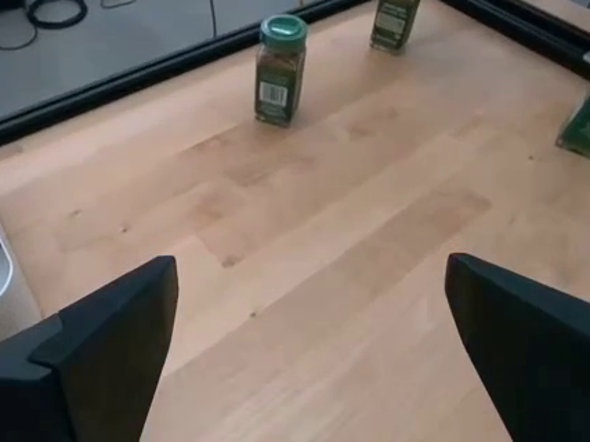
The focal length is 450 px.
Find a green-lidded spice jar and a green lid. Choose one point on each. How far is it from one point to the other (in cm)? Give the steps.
Green-lidded spice jar: at (278, 69), depth ≈ 43.8 cm
Green lid: at (283, 28), depth ≈ 42.1 cm
Offset across the image ≈ 3.4 cm
Depth offset = 43.8 - 42.1 = 1.7 cm
Total distance = sqrt(offset across the image^2 + depth offset^2) = sqrt(3.4^2 + 1.7^2) = 3.8 cm
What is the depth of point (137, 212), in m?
0.41
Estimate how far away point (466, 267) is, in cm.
9.6
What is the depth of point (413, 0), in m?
0.53
